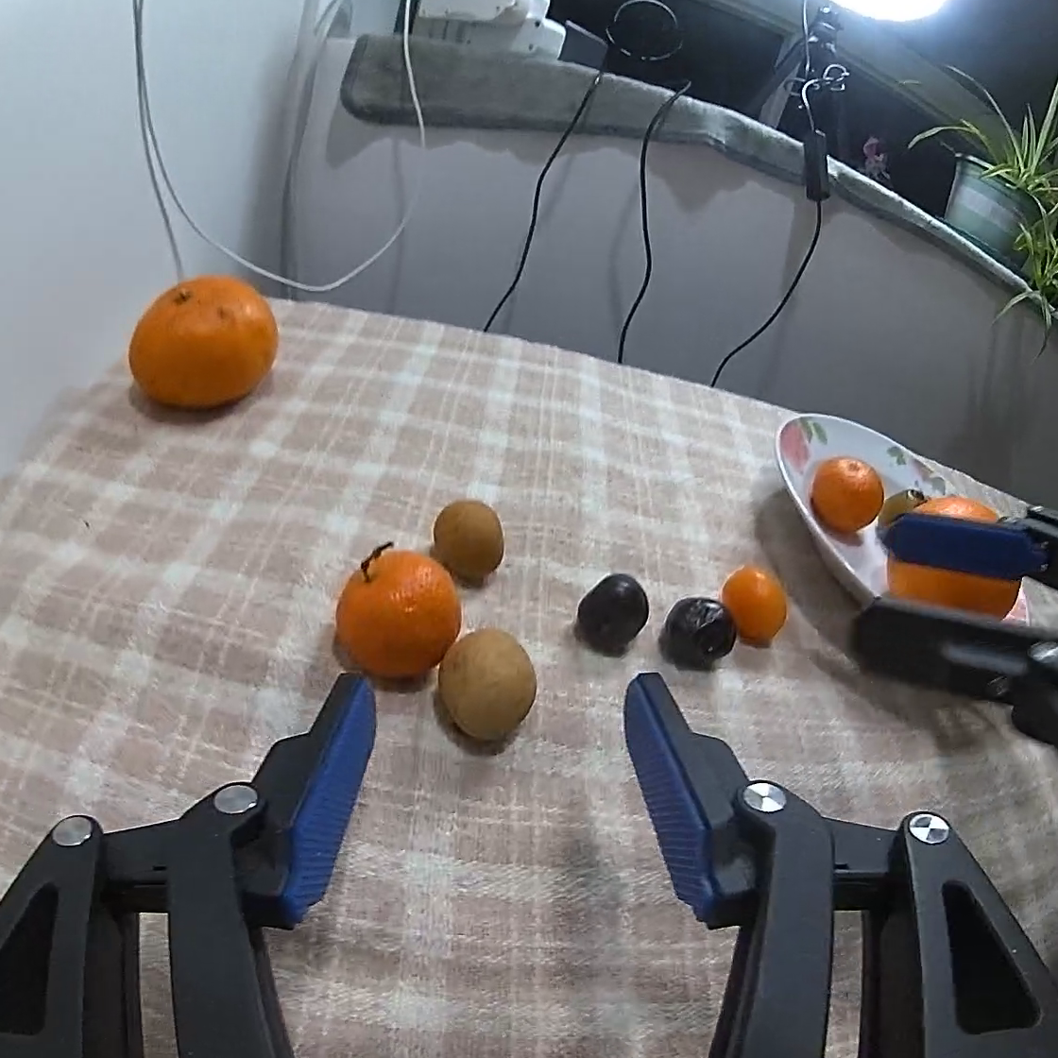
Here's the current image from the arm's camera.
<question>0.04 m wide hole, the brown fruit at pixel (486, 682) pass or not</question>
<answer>yes</answer>
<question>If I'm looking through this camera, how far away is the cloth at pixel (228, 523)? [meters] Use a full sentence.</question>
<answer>The cloth at pixel (228, 523) lies at roughly 0.196 m from the camera.</answer>
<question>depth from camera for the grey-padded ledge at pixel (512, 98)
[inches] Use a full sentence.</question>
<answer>Along the camera's viewing axis, the grey-padded ledge at pixel (512, 98) is 14.7 in out.</answer>
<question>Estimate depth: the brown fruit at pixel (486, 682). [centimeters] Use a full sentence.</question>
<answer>From the viewpoint of this photo, the brown fruit at pixel (486, 682) is 14.6 cm away.</answer>
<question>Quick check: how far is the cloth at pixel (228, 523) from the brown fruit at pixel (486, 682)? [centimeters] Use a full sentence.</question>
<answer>The segment joining the cloth at pixel (228, 523) and the brown fruit at pixel (486, 682) has a length of 11.6 cm.</answer>
